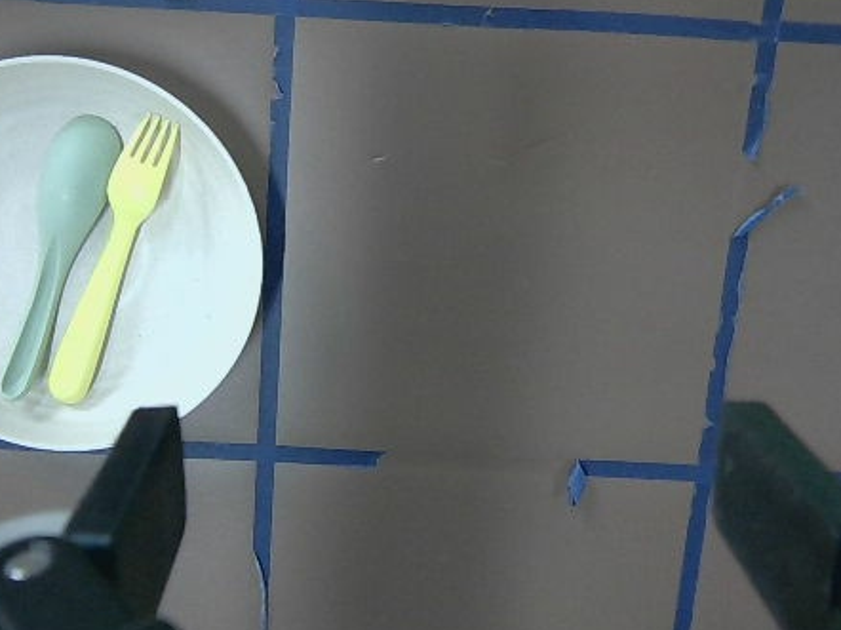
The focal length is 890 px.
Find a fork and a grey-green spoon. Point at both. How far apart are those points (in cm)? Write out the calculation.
Fork: pixel (136, 177), depth ≈ 43.9 cm
Grey-green spoon: pixel (82, 157), depth ≈ 44.0 cm
Gap in the image plane ≈ 2.9 cm
Depth gap = 44.0 - 43.9 = 0.1 cm
Distance = sqrt(gap in the image plane^2 + depth gap^2) = sqrt(2.9^2 + 0.1^2) = 2.9 cm
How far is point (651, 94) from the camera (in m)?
0.447
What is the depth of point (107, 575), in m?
0.108
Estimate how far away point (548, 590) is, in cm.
50.1
